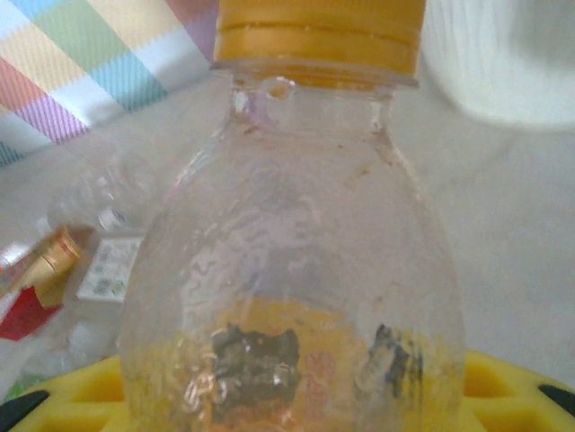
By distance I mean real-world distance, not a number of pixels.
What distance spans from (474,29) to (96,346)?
39.7cm

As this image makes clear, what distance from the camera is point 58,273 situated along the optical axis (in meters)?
0.363

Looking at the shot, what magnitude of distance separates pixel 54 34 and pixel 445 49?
48.8 centimetres

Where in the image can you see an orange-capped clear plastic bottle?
[296,270]

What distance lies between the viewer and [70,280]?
0.342 m

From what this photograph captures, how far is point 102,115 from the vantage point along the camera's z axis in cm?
58.5

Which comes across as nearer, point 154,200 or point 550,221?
point 550,221

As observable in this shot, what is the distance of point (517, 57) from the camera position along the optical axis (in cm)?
22.4

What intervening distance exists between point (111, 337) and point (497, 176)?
36.9 centimetres

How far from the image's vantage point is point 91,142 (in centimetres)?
57.6

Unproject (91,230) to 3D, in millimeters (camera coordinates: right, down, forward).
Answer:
(-205, 14, 375)

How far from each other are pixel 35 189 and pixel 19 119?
125 mm

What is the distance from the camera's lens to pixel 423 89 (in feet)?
1.108

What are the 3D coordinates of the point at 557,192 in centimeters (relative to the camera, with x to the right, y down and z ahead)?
(19.3, -1.8, 24.6)

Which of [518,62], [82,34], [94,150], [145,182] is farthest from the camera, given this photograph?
[94,150]

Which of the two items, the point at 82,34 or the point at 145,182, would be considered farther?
the point at 82,34

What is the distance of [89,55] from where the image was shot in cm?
49.3

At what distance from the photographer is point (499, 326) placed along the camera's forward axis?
22.3 centimetres
